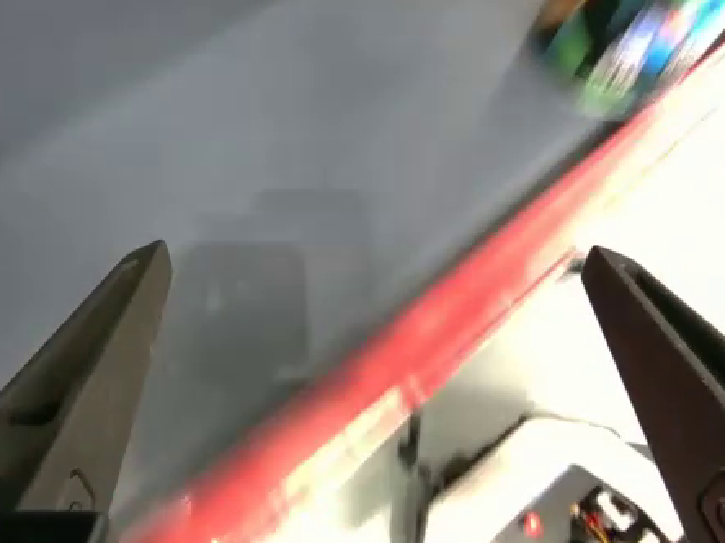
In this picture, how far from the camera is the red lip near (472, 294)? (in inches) 8.4
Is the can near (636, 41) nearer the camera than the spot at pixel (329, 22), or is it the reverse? can near (636, 41)
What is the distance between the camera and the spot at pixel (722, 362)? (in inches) 3.6
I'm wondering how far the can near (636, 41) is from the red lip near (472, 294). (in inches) 4.4
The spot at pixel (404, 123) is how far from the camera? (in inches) 9.1
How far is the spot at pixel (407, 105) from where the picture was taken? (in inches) 9.2
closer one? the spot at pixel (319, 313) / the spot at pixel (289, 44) spot at pixel (319, 313)
